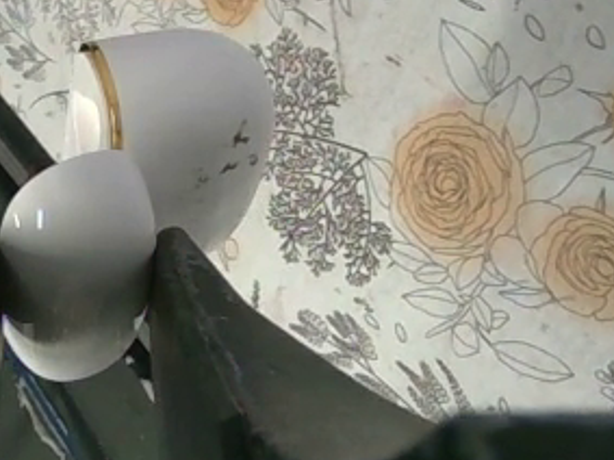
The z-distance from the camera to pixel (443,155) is 27 cm.
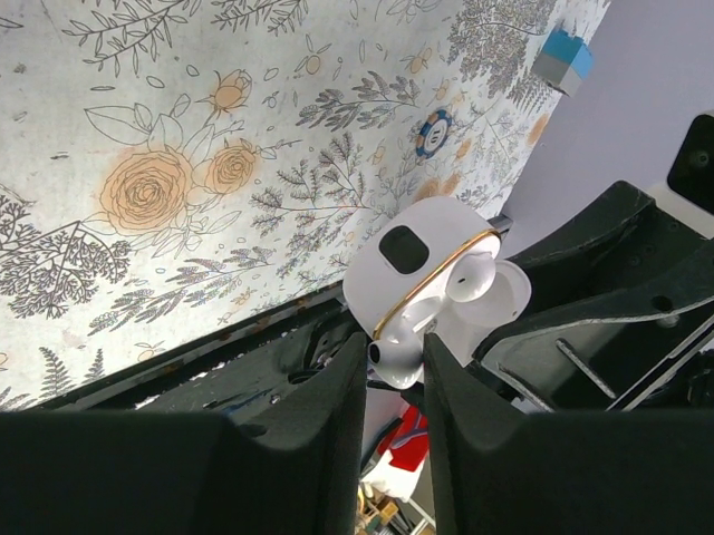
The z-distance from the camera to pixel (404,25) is 27 cm.
